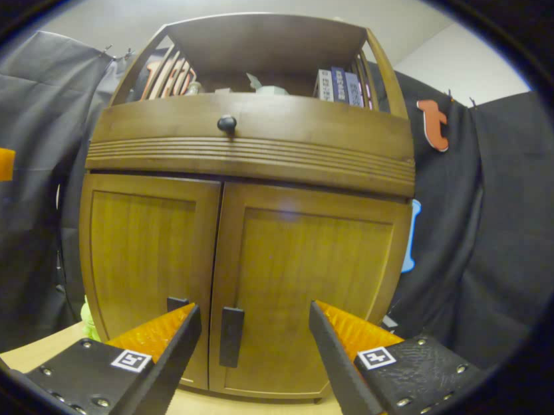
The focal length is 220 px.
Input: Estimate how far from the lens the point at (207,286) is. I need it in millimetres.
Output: 275
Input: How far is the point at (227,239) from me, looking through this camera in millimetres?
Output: 277
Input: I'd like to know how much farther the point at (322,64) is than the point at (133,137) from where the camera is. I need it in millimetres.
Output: 388
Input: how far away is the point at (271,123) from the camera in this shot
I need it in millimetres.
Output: 281
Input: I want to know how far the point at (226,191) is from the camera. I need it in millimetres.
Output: 278
